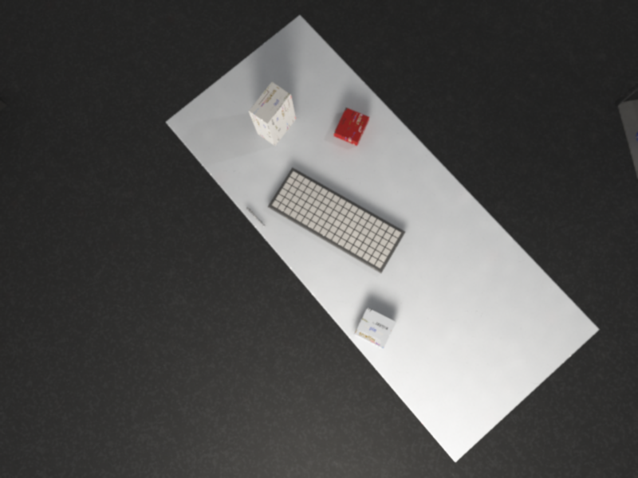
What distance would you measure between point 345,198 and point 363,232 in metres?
0.105

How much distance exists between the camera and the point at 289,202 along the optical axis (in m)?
1.460

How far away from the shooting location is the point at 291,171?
4.851ft

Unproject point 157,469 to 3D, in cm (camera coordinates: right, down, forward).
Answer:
(-60.8, 86.9, 201.8)

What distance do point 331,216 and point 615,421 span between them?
1.398 m

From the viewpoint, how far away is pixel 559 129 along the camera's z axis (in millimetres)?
2192

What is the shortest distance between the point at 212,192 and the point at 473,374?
1.291 meters

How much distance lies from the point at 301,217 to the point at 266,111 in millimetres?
295

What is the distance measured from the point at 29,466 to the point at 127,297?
2.372 feet

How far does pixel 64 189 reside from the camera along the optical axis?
2231mm

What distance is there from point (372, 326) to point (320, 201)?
0.362m

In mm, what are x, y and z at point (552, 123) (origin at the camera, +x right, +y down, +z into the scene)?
(956, -472, 2198)

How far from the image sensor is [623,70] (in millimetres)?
2226

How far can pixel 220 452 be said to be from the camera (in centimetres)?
202.0

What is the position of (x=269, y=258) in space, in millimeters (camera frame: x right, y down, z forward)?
(-196, 78, 2144)

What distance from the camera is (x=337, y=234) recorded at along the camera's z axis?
1439mm

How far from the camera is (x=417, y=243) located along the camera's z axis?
144.3 centimetres

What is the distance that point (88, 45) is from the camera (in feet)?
7.692
